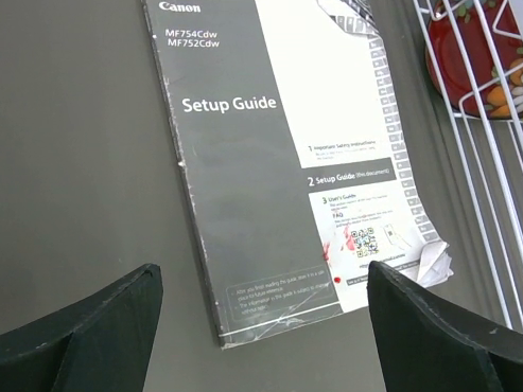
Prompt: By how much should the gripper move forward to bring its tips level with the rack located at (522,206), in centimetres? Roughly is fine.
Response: 19 centimetres.

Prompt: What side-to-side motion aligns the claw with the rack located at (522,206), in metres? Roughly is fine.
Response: 0.25 metres right.

